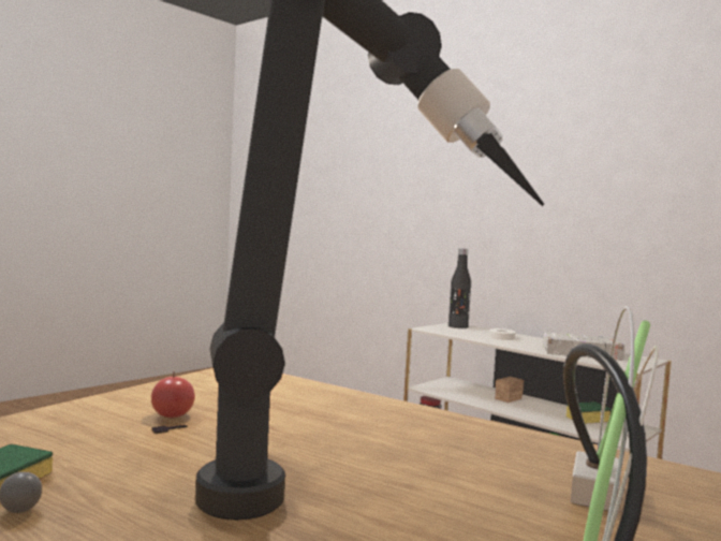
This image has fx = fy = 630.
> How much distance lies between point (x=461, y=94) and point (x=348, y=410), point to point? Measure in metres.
0.550 m
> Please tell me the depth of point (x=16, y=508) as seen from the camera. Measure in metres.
0.635 m
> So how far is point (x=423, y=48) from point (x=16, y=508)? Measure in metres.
0.681 m
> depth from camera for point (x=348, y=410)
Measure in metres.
1.051 m
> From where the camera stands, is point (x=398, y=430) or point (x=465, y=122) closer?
point (x=465, y=122)
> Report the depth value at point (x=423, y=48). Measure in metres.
0.783 m
